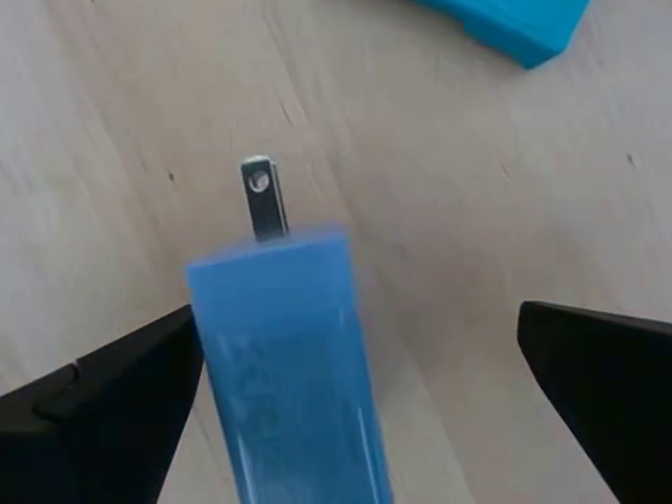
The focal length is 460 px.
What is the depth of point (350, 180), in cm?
11.7
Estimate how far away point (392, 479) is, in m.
0.125
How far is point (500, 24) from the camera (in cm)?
10.0
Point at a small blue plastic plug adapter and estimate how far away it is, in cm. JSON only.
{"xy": [292, 369], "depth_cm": 7.4}
